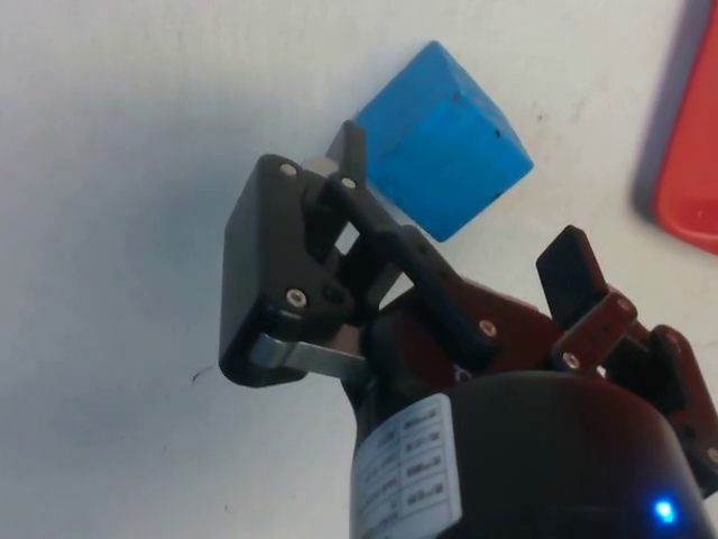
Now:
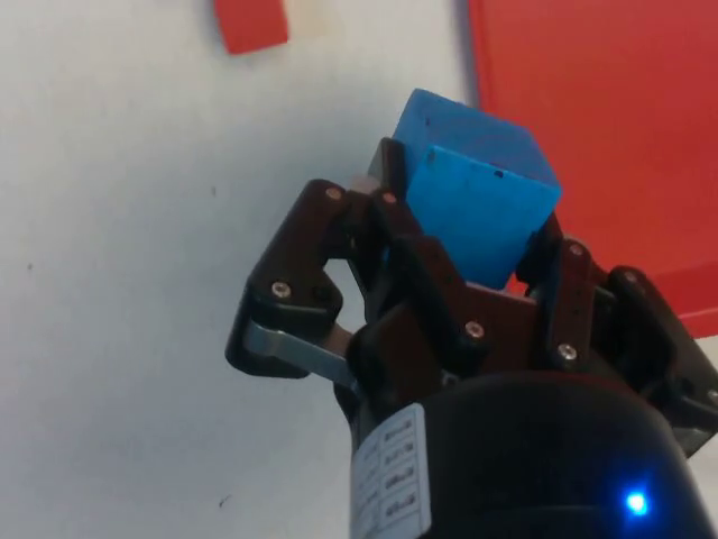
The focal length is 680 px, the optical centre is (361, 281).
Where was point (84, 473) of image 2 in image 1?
[38, 308]
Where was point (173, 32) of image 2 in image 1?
out of view
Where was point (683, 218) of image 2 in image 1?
out of view
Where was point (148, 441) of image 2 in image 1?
[140, 283]
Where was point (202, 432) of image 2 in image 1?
[214, 287]
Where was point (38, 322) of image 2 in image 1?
[39, 68]
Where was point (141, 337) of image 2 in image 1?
[180, 130]
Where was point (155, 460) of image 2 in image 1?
[140, 311]
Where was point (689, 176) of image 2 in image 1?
out of view
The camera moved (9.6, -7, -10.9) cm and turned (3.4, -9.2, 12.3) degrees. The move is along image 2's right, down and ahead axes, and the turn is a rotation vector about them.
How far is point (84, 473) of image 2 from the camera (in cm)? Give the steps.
In image 1: (38, 308)
Lens distortion: small
With the camera's turn undone = (38, 308) rotated by (-3.4, 9.2, -12.3) degrees = (177, 399)
Shift in x = 177 − 84 = 93 px
Pixels from centre = 177 − 361 = -184 px
Depth = (focal length × move right − pixels from centre × move ahead) / shift = (680 × 9.6 − (-184) × (-10.9)) / 93 = (6528 − 2005.6) / 93 = 4522.4 / 93 = 48.6 cm
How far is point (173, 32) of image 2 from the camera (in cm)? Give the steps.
In image 1: out of view, so can't triangulate
Estimated depth ≈ 32.9 cm
